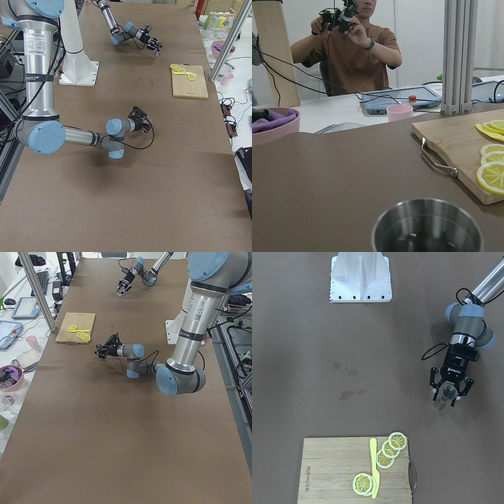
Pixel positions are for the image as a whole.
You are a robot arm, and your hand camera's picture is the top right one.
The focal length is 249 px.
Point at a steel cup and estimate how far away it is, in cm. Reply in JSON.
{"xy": [427, 227], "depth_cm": 25.1}
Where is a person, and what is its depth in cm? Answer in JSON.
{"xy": [353, 48], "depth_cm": 138.8}
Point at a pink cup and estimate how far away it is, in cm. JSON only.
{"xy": [399, 112], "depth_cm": 73.3}
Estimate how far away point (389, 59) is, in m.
1.332
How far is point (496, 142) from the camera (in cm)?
40.2
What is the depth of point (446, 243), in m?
0.236
